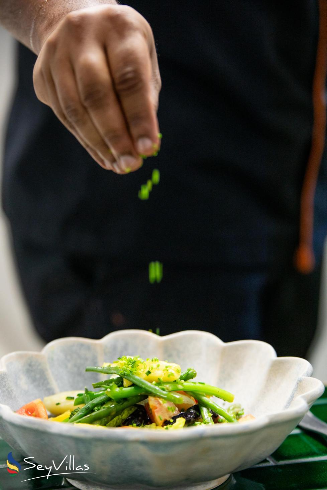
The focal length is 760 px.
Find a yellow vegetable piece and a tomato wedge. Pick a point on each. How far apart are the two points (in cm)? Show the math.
Yellow vegetable piece: at (150, 370), depth ≈ 55.5 cm
Tomato wedge: at (160, 410), depth ≈ 53.2 cm
Gap across the image ≈ 2.5 cm
Depth gap = 55.5 - 53.2 = 2.3 cm
Total distance = sqrt(gap across the image^2 + depth gap^2) = sqrt(2.5^2 + 2.3^2) = 3.4 cm
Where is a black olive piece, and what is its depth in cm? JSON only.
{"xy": [187, 415], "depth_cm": 54.4}
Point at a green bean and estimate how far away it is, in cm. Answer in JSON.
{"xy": [139, 382], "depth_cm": 54.0}
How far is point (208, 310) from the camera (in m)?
0.884
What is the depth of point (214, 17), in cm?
79.8
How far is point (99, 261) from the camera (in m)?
0.879
